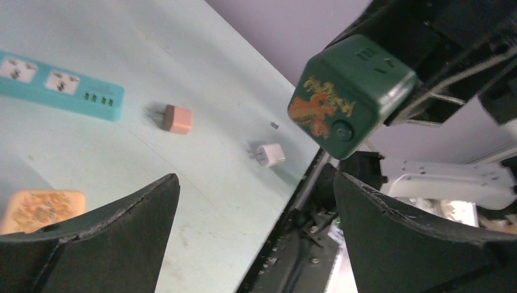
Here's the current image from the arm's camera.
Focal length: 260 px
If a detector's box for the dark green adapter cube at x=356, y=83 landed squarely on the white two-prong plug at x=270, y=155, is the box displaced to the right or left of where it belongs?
left
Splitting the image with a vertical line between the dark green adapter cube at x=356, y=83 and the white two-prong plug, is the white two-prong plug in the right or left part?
left
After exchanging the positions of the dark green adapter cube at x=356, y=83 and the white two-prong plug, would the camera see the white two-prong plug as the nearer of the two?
yes
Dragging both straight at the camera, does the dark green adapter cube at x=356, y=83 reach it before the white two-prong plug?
yes
